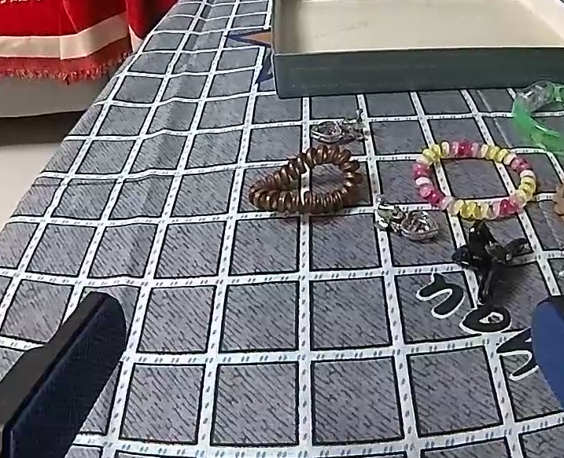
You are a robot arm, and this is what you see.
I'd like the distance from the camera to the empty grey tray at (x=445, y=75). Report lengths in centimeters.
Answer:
32 cm
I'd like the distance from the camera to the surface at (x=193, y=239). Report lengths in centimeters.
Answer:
26 cm
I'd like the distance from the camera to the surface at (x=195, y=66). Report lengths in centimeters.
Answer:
40 cm
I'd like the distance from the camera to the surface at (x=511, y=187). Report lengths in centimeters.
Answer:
26 cm
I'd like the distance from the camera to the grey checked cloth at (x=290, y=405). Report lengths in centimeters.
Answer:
18 cm
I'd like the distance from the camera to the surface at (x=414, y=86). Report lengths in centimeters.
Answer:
33 cm
